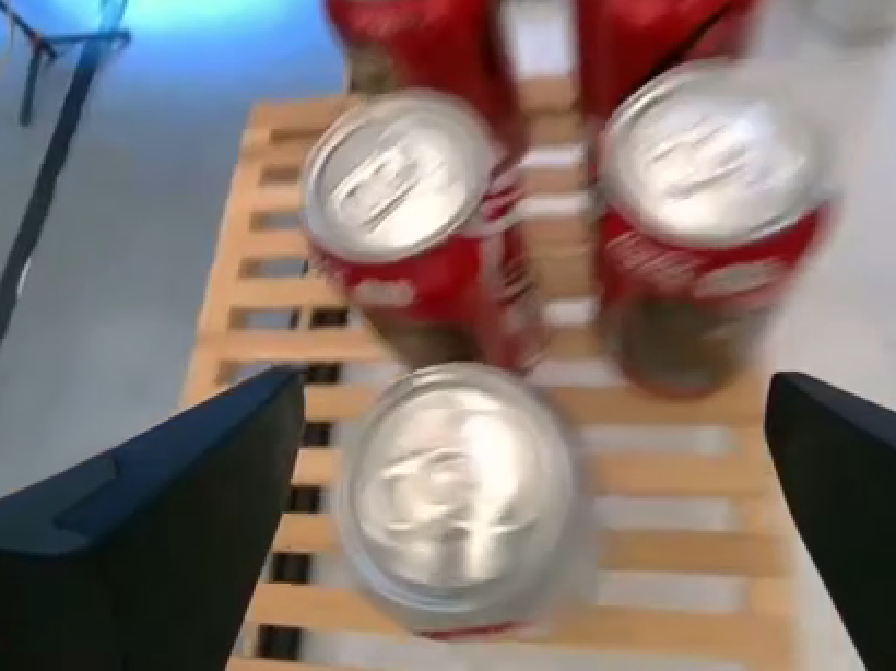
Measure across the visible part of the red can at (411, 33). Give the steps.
Physical size: about 5.6 cm
Edges: (343, 46), (497, 17)
Size in the image = sqrt((497 - 343)^2 + (46 - 17)^2) = 157 px
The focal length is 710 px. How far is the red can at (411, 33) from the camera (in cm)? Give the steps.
Depth = focal length * physical size / size in the image = 710 * 5.6 / 157 = 25.3 cm
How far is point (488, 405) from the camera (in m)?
0.163
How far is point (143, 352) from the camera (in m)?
1.580
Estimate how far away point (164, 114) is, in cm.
190.5
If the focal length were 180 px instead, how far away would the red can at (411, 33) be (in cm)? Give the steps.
Depth = focal length * physical size / size in the image = 180 * 5.6 / 157 = 6.4 cm
